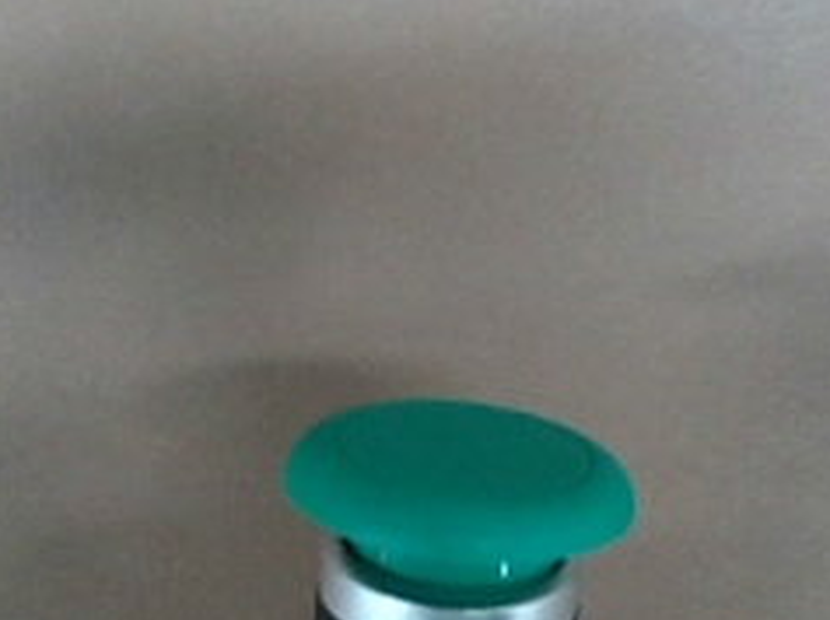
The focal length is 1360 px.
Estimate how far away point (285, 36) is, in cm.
20.7
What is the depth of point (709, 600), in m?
0.224
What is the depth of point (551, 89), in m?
0.208
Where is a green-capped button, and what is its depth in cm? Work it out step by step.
Position in the image: (457, 492)
Endpoints: (287, 459), (623, 531)
Apparent span = sqrt((623 - 287)^2 + (531 - 459)^2) = 344 px
Physical span: about 3.6 cm
Depth = focal length * physical span / apparent span = 1360 * 3.6 / 344 = 14.2 cm
